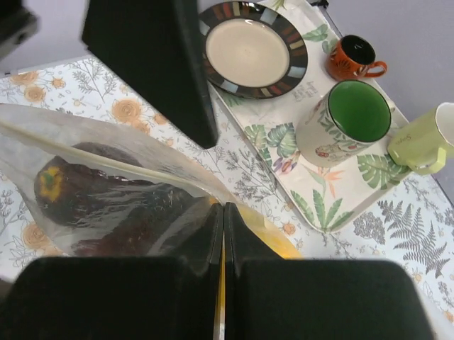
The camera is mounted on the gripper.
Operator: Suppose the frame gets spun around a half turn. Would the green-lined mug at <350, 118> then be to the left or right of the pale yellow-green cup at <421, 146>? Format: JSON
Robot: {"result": "right"}
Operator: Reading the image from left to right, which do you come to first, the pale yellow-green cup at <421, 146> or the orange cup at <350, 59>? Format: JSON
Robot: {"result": "the orange cup"}
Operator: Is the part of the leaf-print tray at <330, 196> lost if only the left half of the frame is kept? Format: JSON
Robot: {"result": "yes"}
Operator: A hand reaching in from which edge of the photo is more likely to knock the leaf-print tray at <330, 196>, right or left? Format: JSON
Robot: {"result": "right"}
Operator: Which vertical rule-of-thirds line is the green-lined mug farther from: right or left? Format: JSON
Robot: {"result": "left"}
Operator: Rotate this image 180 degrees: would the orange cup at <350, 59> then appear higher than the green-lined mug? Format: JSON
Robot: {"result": "no"}
